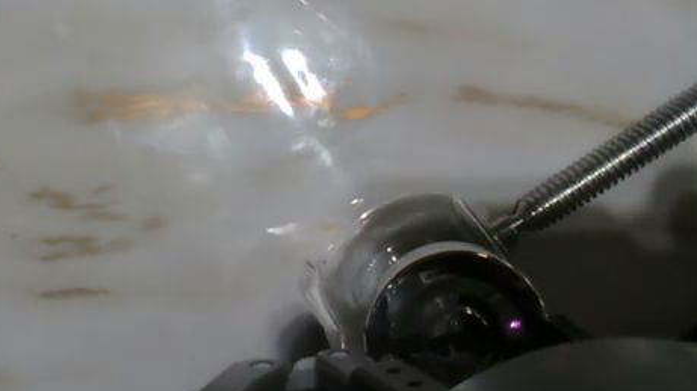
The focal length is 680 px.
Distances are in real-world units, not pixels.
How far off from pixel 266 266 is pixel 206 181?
0.042 m

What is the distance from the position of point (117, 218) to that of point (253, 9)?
99 millimetres

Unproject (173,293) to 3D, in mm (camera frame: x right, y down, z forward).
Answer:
(-70, 39, 275)

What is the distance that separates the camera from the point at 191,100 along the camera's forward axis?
0.269 m

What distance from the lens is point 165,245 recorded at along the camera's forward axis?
273mm

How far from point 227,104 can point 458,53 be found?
94mm

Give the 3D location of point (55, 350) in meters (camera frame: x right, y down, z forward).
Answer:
(-0.117, 0.062, 0.275)

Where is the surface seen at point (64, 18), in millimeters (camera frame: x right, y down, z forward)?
(-112, -69, 266)

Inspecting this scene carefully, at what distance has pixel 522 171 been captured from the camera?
0.274 m

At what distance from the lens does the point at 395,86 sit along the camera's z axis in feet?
0.888

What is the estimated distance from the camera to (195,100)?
0.884 ft

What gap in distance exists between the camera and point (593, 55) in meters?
0.272

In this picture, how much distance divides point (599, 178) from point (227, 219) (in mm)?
146

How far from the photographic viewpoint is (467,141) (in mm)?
273

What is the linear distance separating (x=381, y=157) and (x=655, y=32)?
11.9 centimetres

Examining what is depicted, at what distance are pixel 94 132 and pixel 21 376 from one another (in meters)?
0.103

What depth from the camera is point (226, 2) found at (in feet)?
0.876

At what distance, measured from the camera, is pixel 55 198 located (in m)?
0.271
